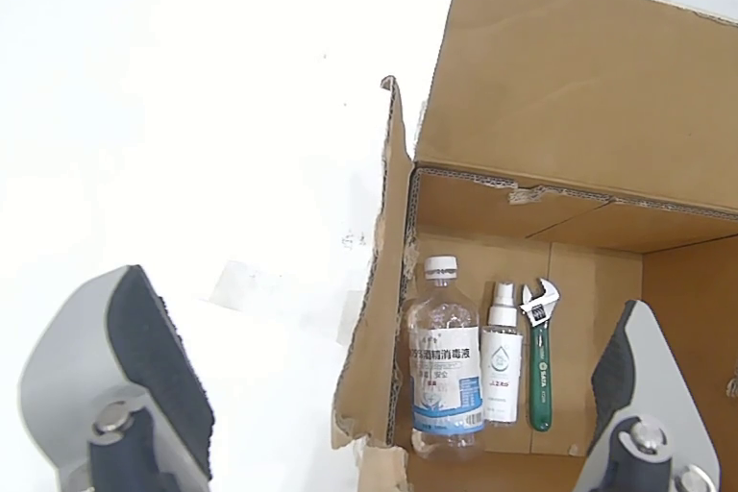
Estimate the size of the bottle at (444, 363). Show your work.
True span ≈ 17.4 cm
Edges: (438, 257), (449, 453)
Apparent span = √((449 − 438)² + (453 − 257)²) = 196 px
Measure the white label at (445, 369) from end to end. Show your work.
True span ≈ 9.0 cm
Edges: (443, 328), (449, 435)
Apparent span = √((449 − 443)² + (435 − 328)²) = 107 px
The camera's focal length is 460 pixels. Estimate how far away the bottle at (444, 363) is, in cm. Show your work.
Depth = focal length × true span / apparent span = 460 × 17.4 / 196 = 40.8 cm
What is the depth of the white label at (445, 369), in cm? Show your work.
Depth = focal length × true span / apparent span = 460 × 9.0 / 107 = 38.7 cm
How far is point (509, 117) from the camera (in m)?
0.285
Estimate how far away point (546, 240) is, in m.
0.481
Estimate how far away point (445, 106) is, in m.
0.280
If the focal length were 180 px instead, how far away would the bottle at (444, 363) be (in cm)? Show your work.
Depth = focal length × true span / apparent span = 180 × 17.4 / 196 = 16.0 cm
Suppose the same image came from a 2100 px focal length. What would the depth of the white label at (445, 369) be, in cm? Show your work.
Depth = focal length × true span / apparent span = 2100 × 9.0 / 107 = 176.6 cm
